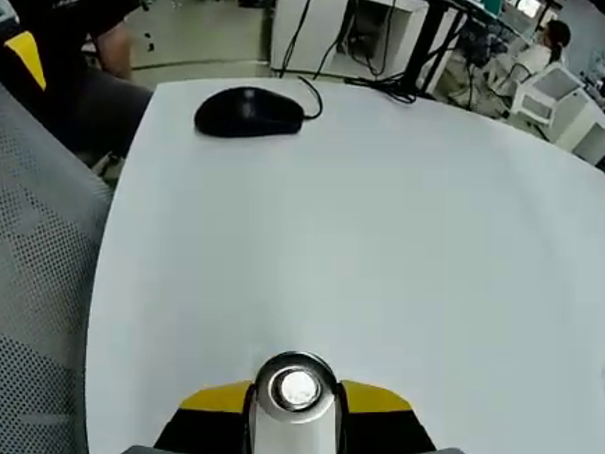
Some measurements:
In this picture, how far from the camera is the spot at pixel (385,74) (meters)? Return JSON.
Answer:
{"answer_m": 1.922}
Am I right that the black mouse near (248,110) is closer to the camera than the round shiny washer near (296,389), or not? Return JSON.
Answer:
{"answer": false}
Which is the closer of the two, the spot at pixel (173,87) or the spot at pixel (100,319)? Return JSON.
Answer:
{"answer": "spot at pixel (100,319)"}
Is the spot at pixel (216,290) nearer the camera than the spot at pixel (370,57), or is it the reverse? Return JSON.
Answer:
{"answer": "spot at pixel (216,290)"}
If I'm looking through this camera, how far away is the spot at pixel (266,208) (meters)? Return JSON.
Answer:
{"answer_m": 0.244}
Give me the direct distance from the spot at pixel (484,414) to the black mouse near (248,110). (in meters) Return JSON.
Answer:
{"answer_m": 0.352}
